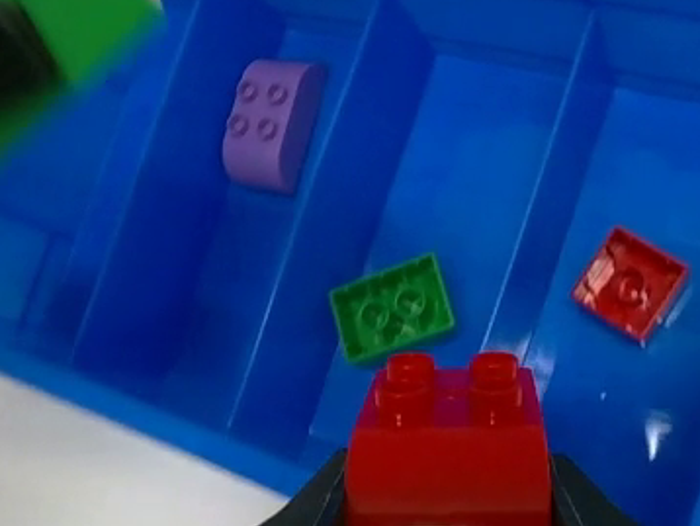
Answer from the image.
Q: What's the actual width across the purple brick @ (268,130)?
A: 3.6 centimeters
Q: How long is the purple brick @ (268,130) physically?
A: 5.7 centimeters
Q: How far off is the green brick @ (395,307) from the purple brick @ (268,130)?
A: 10.3 centimeters
